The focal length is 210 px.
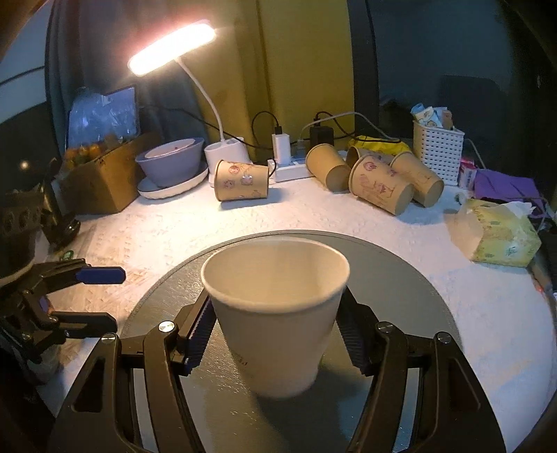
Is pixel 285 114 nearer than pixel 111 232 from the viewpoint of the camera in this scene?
No

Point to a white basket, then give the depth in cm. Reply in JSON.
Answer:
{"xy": [437, 150], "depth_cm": 30.4}

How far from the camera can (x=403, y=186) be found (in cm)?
24.2

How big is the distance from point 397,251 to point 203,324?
21.9 cm

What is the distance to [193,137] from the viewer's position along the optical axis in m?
0.473

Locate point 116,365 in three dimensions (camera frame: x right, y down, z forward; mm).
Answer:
(-57, 48, 48)

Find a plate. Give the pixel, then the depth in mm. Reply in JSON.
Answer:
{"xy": [173, 189], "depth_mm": 383}

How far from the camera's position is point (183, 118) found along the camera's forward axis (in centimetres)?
44.6

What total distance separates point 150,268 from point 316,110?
1.369 ft

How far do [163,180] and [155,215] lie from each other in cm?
10.2

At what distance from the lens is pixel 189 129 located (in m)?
0.462

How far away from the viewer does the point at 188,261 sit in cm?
23.9

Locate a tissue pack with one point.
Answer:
(501, 233)

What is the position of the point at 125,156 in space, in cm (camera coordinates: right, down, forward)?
(-34.6, -16.8, 38.1)

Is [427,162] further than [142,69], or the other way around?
[427,162]

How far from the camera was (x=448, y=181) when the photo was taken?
0.323 metres

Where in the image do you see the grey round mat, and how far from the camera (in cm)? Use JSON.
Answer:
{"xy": [400, 265], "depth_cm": 19.7}

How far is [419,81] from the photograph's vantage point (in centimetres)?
39.0

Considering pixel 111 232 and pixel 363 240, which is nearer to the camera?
pixel 363 240

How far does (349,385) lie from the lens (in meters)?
0.114

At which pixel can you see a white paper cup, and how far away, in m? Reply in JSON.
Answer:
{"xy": [275, 314], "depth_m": 0.068}

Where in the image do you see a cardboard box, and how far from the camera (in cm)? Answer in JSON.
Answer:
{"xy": [101, 178], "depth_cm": 32.3}

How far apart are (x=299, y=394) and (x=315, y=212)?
23.8 centimetres
